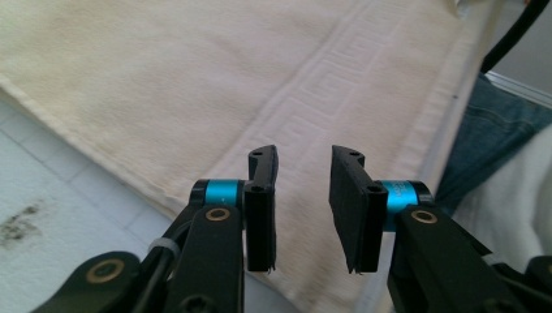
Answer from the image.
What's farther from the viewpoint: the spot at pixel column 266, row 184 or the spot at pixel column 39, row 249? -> The spot at pixel column 39, row 249, by depth.
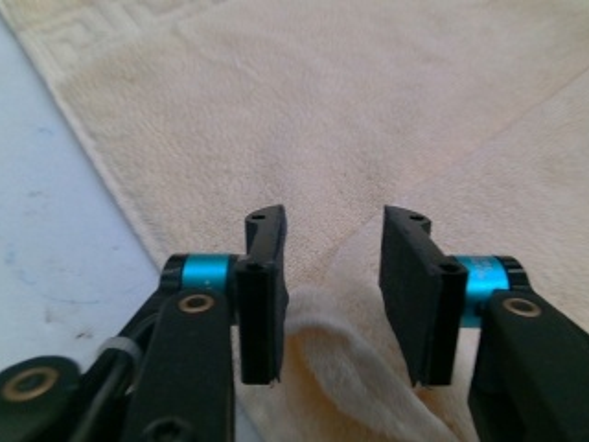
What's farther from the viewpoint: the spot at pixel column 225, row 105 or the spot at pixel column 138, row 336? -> The spot at pixel column 225, row 105, by depth.
